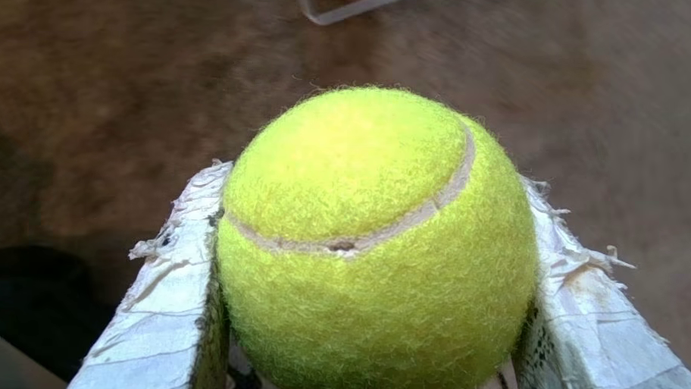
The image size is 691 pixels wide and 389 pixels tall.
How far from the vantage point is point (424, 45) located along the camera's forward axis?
1.616 feet

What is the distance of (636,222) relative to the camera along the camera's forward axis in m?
0.525

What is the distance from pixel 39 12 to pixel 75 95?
88 mm

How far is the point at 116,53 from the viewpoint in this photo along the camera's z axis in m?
0.490

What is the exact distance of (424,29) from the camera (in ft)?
1.608

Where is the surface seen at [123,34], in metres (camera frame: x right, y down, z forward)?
(-0.226, -0.162, 0.487)

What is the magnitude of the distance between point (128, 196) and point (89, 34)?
170mm

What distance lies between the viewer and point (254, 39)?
1.607ft

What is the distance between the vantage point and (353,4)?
474 millimetres

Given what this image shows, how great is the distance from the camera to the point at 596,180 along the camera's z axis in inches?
20.34

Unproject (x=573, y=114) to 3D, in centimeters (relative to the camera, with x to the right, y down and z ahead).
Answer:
(22.9, -8.1, 50.5)

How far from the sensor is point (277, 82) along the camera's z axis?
0.497 m

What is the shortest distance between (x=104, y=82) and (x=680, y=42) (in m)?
0.580

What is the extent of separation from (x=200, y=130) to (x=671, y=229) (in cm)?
50.7

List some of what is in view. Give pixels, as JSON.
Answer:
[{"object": "fuzzy yellow-green tennis ball", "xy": [376, 252]}]
